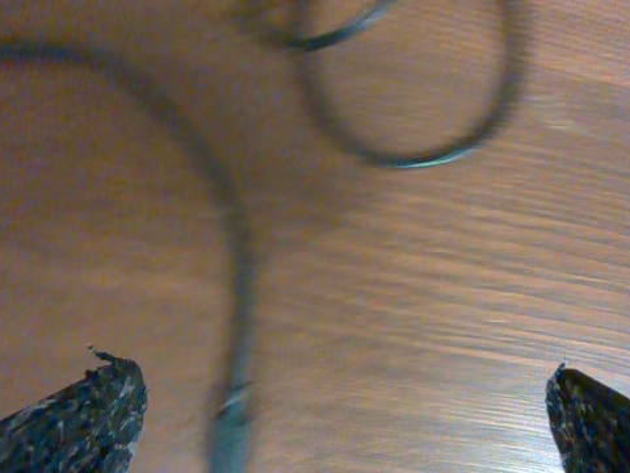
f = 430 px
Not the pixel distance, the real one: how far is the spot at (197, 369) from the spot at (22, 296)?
Roughly 6.5 cm.

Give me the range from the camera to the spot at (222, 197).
Roughly 15.2 cm.

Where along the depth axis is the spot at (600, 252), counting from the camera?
Roughly 14.3 cm.

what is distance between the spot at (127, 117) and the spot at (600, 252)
Roughly 17.5 cm.

